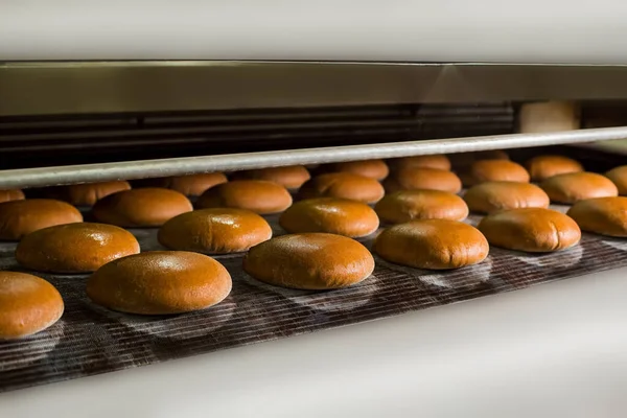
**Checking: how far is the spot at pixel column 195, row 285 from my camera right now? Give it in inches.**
Roughly 57 in.

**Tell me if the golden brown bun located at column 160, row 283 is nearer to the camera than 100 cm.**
No

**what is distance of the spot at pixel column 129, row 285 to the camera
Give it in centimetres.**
It's about 144 cm away.

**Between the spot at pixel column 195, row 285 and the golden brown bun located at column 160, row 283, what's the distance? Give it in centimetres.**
I get 5 cm.

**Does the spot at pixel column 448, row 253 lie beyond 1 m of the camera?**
Yes

